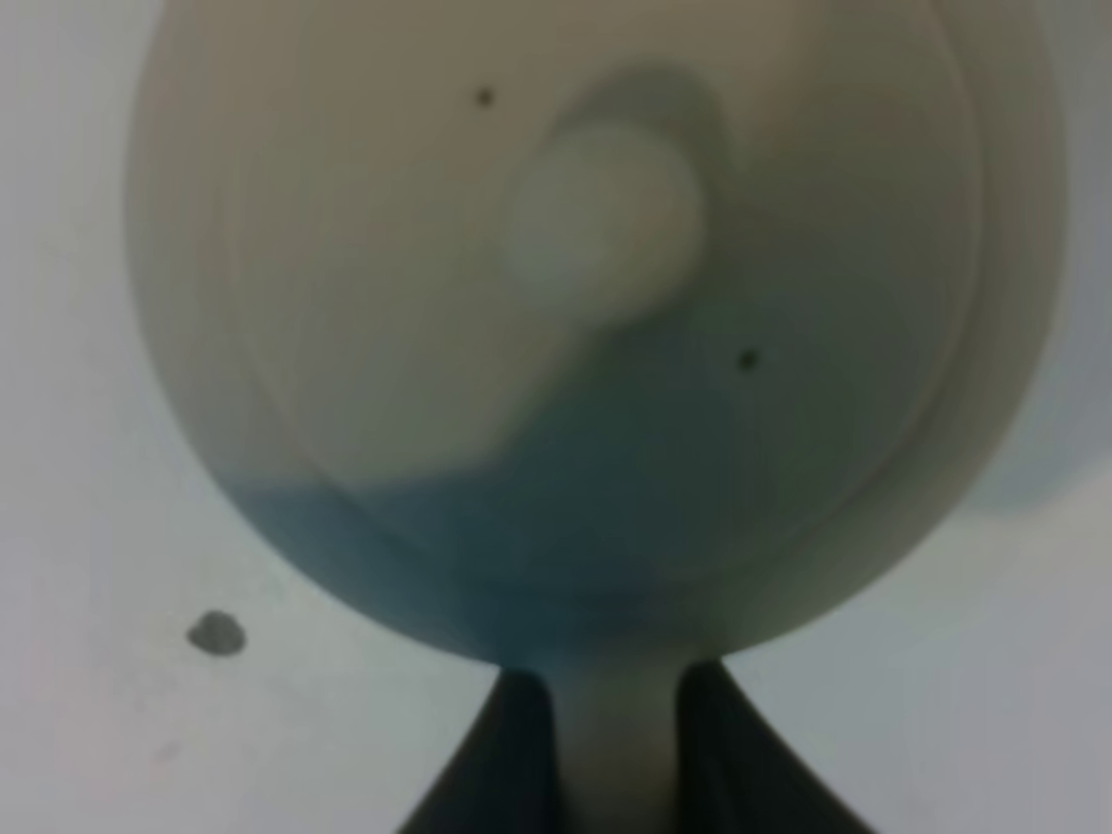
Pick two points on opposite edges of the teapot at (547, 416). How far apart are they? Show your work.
Actual size ≈ 12.2 cm
Endpoints: (178, 416), (1015, 416)
Size in the image = 1015 - 178 = 837 px
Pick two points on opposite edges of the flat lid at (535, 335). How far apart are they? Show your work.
Actual size ≈ 12.8 cm
Endpoints: (145, 335), (1043, 335)
Size in the image = 1043 - 145 = 898 px
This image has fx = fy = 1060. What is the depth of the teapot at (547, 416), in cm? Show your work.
Depth = focal length × actual size / size in the image = 1060 × 12.2 / 837 = 15.5 cm
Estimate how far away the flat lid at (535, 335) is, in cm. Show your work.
Depth = focal length × actual size / size in the image = 1060 × 12.8 / 898 = 15.1 cm
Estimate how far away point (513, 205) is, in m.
0.140
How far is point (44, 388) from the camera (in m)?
0.157
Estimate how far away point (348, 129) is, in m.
0.137
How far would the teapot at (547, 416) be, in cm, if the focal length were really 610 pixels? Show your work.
Depth = focal length × actual size / size in the image = 610 × 12.2 / 837 = 8.9 cm
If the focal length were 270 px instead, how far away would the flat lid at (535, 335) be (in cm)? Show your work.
Depth = focal length × actual size / size in the image = 270 × 12.8 / 898 = 3.8 cm
